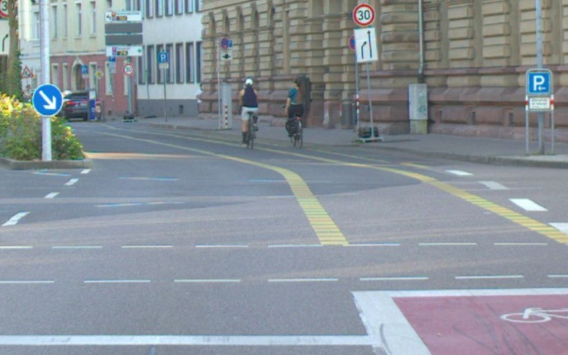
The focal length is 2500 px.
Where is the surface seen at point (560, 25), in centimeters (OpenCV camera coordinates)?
(557, -304, 5037)

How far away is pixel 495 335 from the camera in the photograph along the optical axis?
15.0 meters

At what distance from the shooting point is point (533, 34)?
61.7 meters

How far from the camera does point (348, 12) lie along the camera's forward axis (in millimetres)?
79435

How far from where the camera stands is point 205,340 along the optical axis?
14.8 meters

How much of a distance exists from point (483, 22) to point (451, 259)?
149 feet

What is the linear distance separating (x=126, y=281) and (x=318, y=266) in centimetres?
213

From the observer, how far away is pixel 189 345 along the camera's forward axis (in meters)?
14.5

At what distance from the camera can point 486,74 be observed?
65217 millimetres

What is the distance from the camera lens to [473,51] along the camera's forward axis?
219 ft

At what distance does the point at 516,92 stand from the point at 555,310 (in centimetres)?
4575

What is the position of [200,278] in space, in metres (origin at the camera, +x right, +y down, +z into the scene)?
(-0.63, 0.76, 19.11)

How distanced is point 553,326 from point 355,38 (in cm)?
6415

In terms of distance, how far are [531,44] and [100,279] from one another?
4344 centimetres

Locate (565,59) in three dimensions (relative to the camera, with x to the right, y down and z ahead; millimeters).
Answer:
(6583, -2740, 58541)

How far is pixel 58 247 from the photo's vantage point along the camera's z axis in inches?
890

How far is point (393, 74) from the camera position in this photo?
71.9 metres

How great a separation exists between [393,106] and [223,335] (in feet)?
185
